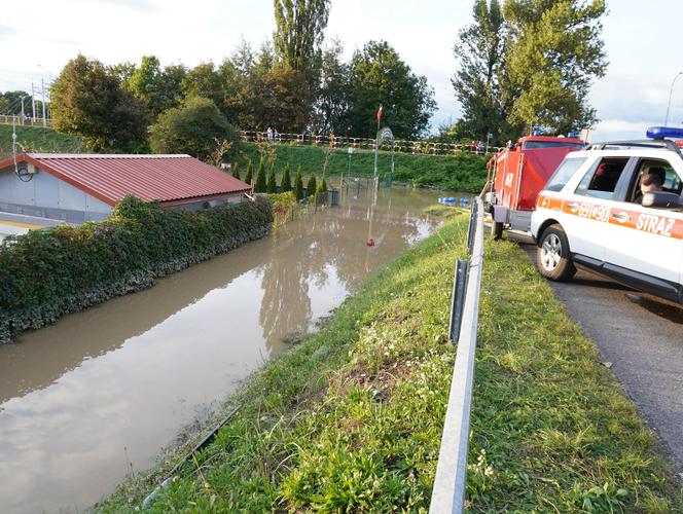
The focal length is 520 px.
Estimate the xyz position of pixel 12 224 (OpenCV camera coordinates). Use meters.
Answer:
(-8.92, -0.88, 14.25)

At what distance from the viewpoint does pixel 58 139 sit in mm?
48375

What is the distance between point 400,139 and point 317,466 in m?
54.4

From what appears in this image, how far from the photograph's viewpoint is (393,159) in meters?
45.3

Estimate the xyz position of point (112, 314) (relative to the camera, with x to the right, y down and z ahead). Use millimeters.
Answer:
(-4882, 1218, 11195)

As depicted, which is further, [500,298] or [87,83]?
[87,83]

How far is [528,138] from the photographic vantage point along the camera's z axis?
13367 millimetres

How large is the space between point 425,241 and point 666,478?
15.4 m

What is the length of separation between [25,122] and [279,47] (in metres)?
28.6

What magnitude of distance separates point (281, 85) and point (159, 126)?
20229 mm

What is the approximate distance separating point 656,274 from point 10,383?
9.00m

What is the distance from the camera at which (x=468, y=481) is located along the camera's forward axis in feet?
10.2

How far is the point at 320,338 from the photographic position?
8617mm

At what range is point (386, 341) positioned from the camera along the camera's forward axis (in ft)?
19.6

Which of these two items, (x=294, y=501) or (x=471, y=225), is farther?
(x=471, y=225)

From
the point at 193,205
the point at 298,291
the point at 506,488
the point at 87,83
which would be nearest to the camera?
the point at 506,488

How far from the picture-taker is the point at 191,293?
13234 mm

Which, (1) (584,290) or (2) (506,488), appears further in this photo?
(1) (584,290)

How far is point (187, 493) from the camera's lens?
12.9ft

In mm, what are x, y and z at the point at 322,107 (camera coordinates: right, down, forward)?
(-2194, -17253, 60500)

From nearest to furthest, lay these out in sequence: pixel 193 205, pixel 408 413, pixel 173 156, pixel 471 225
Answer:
pixel 408 413 < pixel 471 225 < pixel 193 205 < pixel 173 156

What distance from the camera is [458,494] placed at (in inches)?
66.7

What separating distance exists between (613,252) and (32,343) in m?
9.49
